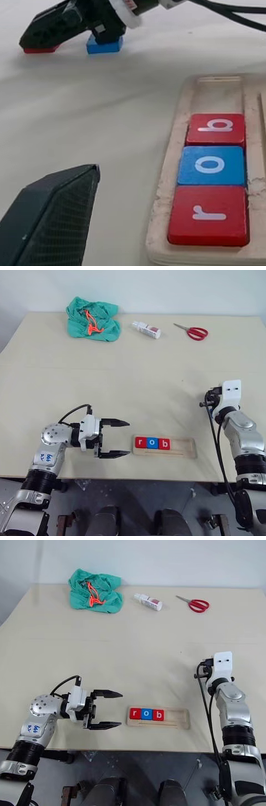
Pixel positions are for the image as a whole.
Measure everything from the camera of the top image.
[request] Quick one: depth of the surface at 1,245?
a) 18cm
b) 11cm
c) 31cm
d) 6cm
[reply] d
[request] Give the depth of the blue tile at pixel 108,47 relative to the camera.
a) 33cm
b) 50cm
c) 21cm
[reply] a
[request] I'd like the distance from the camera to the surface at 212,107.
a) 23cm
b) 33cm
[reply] a
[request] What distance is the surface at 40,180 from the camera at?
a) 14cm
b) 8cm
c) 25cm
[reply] b
